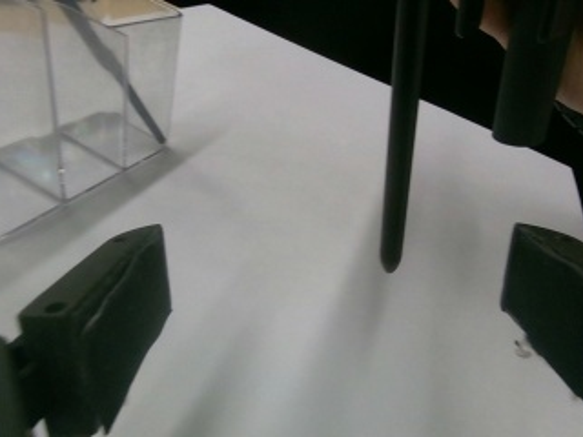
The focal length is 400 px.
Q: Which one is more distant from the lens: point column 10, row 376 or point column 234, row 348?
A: point column 234, row 348
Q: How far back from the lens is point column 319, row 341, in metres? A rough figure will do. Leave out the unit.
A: 0.18
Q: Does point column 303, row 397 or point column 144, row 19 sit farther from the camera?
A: point column 144, row 19
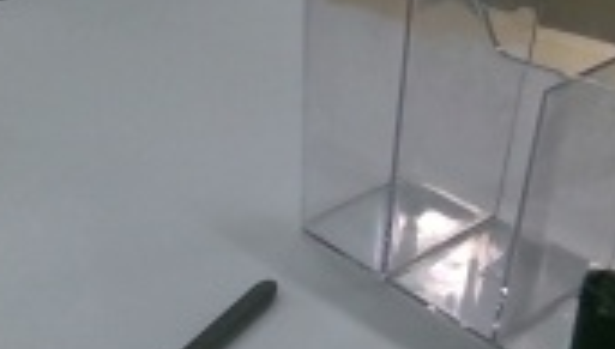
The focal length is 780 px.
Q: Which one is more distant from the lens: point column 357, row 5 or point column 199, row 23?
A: point column 199, row 23
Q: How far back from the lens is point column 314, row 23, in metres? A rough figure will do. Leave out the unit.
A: 0.25
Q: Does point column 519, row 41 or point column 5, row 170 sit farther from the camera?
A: point column 5, row 170
